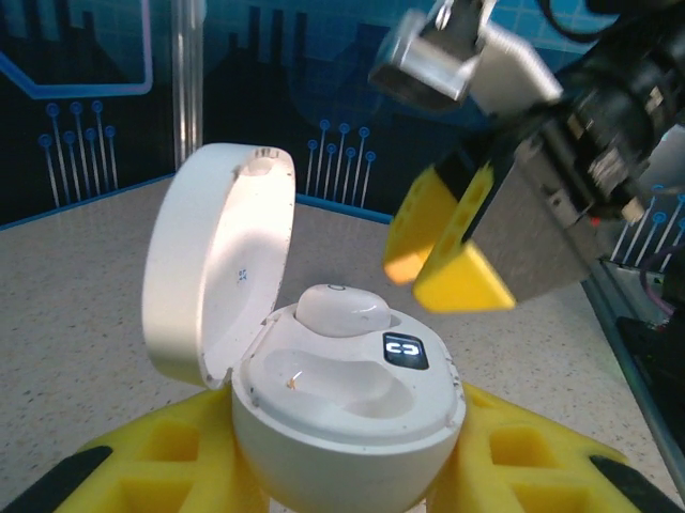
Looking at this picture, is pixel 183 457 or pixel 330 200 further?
pixel 330 200

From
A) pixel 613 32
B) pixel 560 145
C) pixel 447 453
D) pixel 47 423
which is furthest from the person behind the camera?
pixel 47 423

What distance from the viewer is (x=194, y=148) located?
32.13 inches

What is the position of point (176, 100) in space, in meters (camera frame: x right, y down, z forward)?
(-0.309, -0.288, 0.769)

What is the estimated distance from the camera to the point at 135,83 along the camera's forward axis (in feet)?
2.229

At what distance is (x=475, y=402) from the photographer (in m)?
0.077

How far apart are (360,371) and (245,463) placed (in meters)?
0.023

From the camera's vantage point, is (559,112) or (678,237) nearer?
(559,112)

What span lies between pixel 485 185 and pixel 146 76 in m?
0.713

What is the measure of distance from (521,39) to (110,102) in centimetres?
62.9

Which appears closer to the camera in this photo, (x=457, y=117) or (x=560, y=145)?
(x=560, y=145)

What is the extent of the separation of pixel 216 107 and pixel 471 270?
0.751 meters

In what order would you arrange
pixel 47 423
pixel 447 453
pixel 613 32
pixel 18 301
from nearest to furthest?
pixel 447 453
pixel 613 32
pixel 47 423
pixel 18 301

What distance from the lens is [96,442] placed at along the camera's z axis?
0.200 ft

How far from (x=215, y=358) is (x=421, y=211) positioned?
175 mm

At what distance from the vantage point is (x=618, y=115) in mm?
182

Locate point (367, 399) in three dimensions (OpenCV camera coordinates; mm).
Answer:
(4, 22, 63)

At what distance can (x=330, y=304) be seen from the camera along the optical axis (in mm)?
83

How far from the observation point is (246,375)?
0.214 ft

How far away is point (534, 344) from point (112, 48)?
709mm

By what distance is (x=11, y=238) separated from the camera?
479 mm

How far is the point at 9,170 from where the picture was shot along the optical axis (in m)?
0.526

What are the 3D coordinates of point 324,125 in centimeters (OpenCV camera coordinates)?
(-3.1, -23.2, 74.1)
